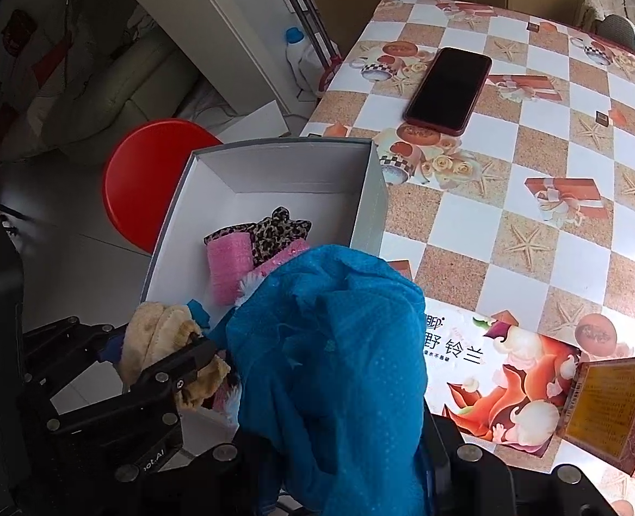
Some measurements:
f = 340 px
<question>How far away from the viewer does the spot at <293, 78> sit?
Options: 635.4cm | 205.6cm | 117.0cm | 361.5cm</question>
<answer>117.0cm</answer>
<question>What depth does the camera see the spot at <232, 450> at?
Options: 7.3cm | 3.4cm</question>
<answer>7.3cm</answer>
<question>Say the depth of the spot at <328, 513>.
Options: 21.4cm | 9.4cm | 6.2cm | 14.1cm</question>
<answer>6.2cm</answer>
